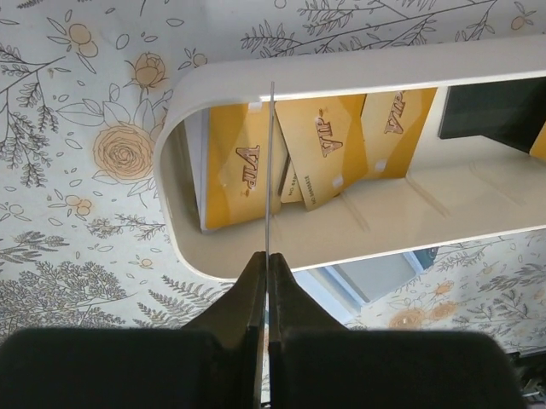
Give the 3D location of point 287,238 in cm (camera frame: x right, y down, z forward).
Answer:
(0.9, 2.1, 22.8)

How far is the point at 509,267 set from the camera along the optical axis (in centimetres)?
37.5

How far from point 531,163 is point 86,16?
32.6 cm

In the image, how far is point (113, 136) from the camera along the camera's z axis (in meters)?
0.228

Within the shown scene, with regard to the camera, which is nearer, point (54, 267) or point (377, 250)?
point (377, 250)

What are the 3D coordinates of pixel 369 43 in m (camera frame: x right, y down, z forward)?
(0.059, -0.099, 0.225)

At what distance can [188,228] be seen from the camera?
208 mm

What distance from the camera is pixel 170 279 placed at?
300 mm

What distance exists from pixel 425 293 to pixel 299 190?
21.7cm

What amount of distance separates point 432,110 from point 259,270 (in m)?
0.202

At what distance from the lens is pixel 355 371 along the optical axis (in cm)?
3.1

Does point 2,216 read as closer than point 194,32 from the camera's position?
No

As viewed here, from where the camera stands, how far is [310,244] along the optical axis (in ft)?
0.728

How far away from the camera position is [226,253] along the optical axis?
0.708 feet

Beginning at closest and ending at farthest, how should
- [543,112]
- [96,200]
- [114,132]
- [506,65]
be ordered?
[506,65] < [114,132] < [96,200] < [543,112]

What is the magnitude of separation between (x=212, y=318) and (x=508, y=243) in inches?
14.40

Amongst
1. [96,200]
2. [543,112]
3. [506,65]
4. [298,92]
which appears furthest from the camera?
[543,112]

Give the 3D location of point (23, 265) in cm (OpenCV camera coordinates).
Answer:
(-18.4, 4.5, 26.8)

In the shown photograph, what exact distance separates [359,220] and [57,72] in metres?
0.198

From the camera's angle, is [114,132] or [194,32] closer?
[194,32]

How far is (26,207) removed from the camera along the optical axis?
24.4 cm

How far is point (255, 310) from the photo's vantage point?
0.084 m

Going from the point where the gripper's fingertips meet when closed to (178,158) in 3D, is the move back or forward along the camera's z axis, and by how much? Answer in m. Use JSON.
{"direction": "forward", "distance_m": 0.047}

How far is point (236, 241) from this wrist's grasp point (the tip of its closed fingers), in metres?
0.078

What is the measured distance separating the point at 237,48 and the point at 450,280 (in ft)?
0.998

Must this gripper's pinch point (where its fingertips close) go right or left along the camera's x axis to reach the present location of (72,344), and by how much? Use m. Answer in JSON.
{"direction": "left", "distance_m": 0.016}

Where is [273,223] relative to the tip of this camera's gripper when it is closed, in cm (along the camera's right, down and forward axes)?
(0.2, -0.8, 9.1)
